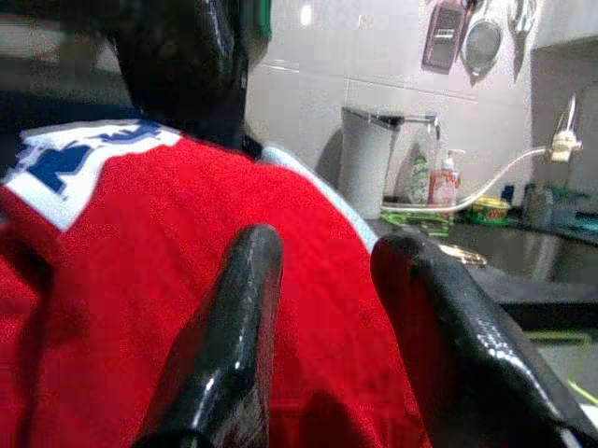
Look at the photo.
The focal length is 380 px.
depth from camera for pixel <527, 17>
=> Roughly 99.6 cm from the viewpoint.
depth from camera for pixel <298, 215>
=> Roughly 16.4 cm from the viewpoint.
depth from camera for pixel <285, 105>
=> Roughly 90.3 cm from the viewpoint.
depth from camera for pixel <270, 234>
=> Roughly 9.6 cm from the viewpoint.
